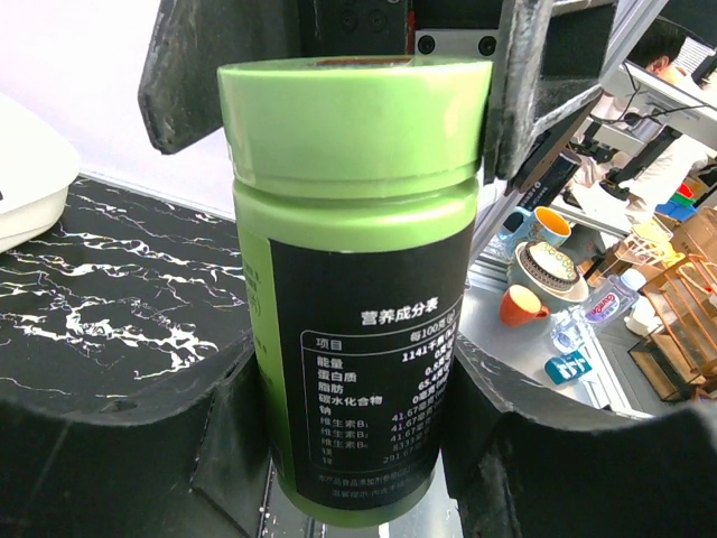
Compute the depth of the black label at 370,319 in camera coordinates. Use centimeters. approx. 8.0 centimeters
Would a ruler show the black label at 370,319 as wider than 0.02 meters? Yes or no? yes
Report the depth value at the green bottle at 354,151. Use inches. approx. 2.5 inches
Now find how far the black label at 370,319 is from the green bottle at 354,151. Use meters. approx. 0.031 meters
